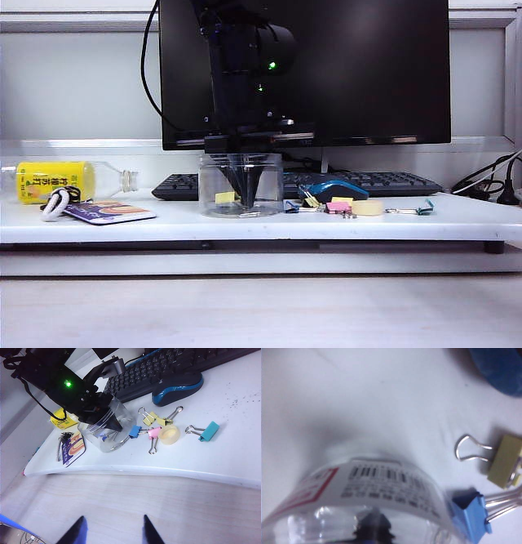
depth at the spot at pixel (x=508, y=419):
9.3 cm
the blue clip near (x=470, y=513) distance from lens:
9.7 cm
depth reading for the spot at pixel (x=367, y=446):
9.4 cm
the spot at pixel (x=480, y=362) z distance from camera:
7.1 cm
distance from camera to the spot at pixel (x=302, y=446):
9.3 cm
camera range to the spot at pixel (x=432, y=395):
8.8 cm
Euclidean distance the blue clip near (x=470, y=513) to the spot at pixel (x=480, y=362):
7.2 cm
